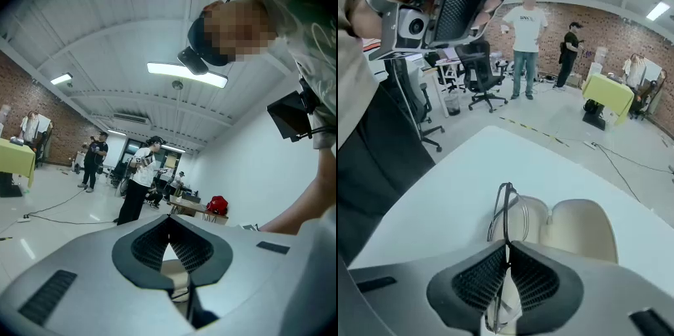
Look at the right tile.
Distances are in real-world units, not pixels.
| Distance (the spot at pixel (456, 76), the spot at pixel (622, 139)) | 290 centimetres. |
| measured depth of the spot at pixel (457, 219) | 18 centimetres. |
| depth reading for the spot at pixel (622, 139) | 163 centimetres. |
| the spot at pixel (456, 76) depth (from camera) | 174 centimetres. |
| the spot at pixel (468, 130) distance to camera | 167 centimetres. |
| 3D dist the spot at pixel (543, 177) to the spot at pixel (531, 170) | 3 centimetres. |
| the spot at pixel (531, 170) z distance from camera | 24 centimetres. |
